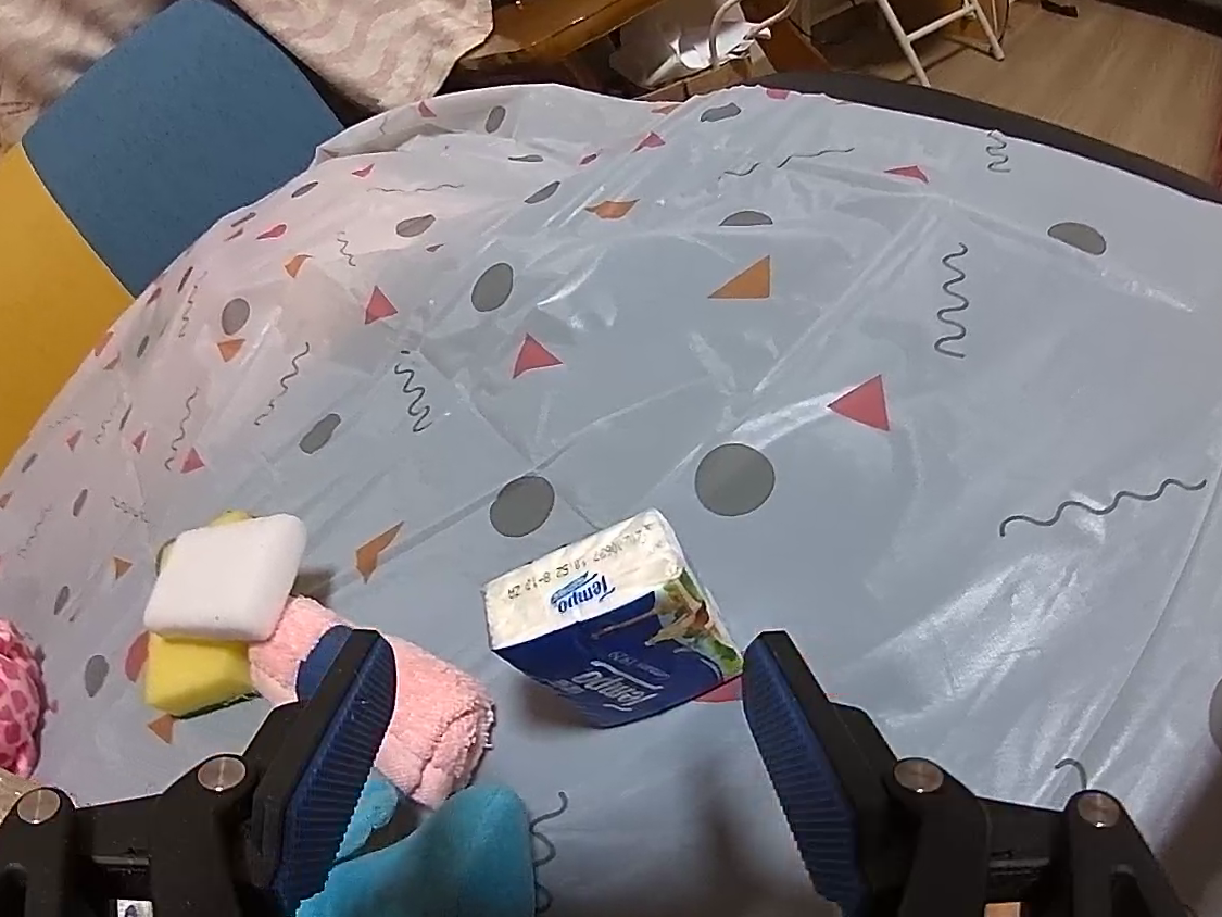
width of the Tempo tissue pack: 0.053 m
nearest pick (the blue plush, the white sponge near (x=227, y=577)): The blue plush
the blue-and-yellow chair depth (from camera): 0.698 m
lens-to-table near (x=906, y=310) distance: 0.258 m
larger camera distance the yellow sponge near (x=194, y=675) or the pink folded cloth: The yellow sponge
